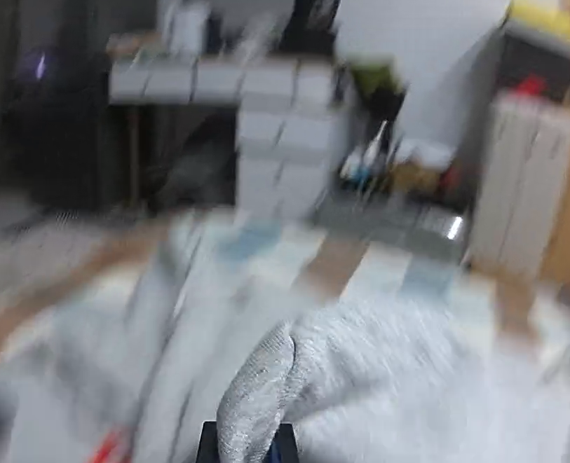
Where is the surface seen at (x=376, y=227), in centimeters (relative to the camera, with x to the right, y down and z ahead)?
(26.3, -1.7, 123.4)

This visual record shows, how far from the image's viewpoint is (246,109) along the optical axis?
1489 mm

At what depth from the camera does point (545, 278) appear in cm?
178.8

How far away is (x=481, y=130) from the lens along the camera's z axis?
65.69 inches

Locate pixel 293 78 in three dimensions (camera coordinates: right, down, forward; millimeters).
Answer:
(35, -519, 1406)

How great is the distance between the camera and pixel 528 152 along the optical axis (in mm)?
1226

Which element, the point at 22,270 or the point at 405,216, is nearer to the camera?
the point at 22,270

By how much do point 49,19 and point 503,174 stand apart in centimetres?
188.3

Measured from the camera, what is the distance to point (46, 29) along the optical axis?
1.580m

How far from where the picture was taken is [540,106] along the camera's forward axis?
1.171 meters

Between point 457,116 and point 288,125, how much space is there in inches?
29.43

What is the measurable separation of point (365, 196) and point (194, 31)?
0.861 meters

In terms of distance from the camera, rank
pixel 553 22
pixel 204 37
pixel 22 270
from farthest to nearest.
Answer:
1. pixel 204 37
2. pixel 553 22
3. pixel 22 270

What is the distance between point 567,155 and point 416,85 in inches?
28.35

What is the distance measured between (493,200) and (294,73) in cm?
76.8

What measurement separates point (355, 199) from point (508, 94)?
654mm

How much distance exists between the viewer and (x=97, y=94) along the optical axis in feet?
5.326

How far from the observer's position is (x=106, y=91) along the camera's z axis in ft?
5.435

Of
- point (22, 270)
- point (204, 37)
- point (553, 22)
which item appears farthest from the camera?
point (204, 37)

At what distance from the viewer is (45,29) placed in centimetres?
158.0

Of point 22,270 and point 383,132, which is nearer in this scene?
point 22,270

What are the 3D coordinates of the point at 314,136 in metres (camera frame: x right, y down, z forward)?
(0.101, -0.325, 1.449)
